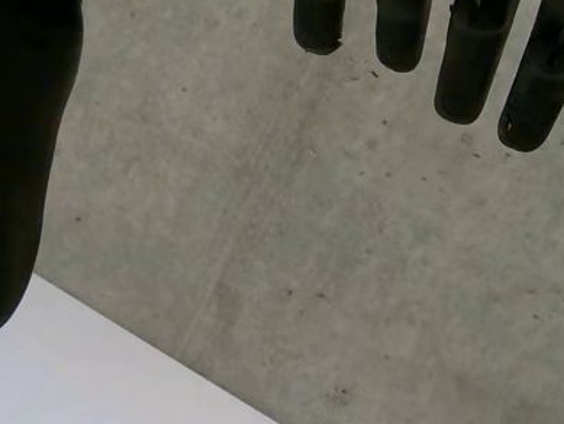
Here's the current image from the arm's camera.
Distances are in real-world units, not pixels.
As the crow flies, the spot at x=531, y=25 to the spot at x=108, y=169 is 53.8 cm.
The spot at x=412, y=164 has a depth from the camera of 65.2 cm.
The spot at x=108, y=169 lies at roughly 77.1 cm from the camera.
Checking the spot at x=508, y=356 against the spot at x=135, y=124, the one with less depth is the spot at x=508, y=356.
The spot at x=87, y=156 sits 78.0 cm from the camera.
